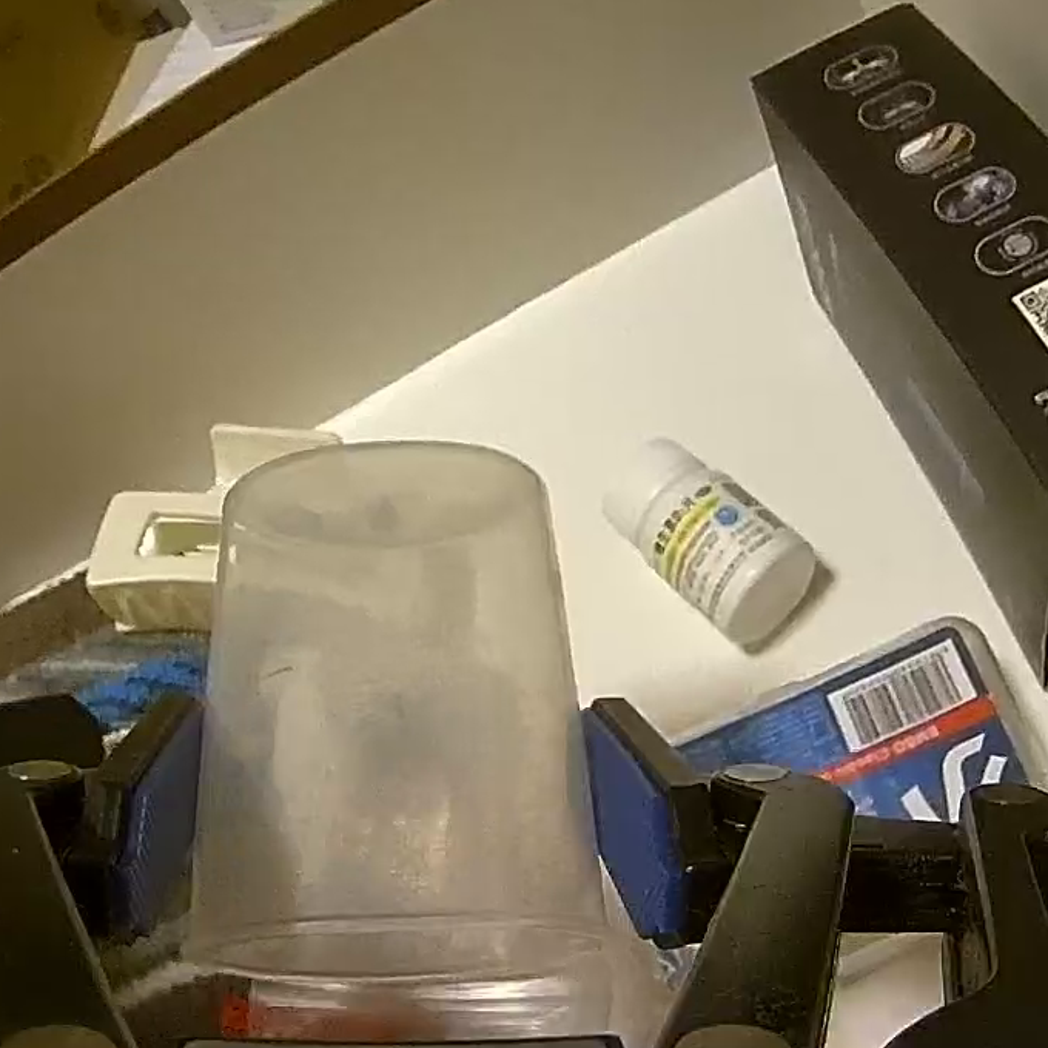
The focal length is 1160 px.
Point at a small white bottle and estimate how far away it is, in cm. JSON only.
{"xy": [712, 558], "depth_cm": 24.0}
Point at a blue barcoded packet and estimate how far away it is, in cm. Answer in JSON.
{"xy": [874, 735], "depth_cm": 19.7}
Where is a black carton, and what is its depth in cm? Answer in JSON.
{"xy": [1013, 335], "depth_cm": 17.4}
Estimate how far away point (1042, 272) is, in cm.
17.7
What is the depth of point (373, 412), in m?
0.338
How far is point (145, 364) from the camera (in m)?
0.308
